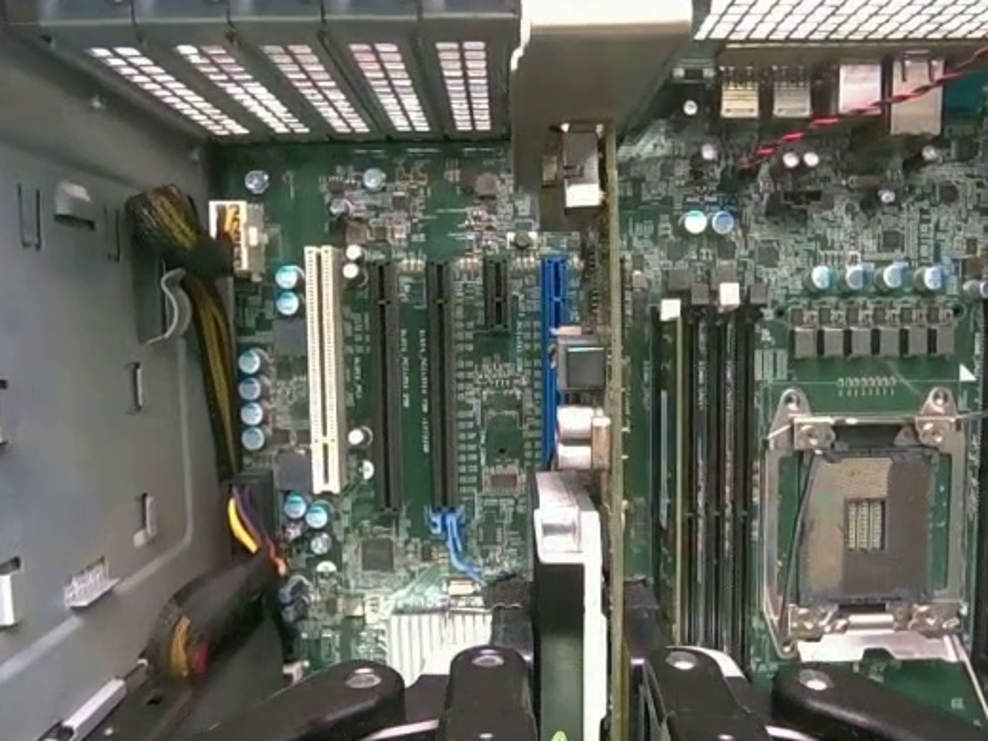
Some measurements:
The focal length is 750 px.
To get the CPU socket out of the picture by the longest sideways route, do I slide it right or left? Left.
Stitching this image onto the right end of a panorama, would the CPU socket sit nearer the stitch line than the far edge? No.
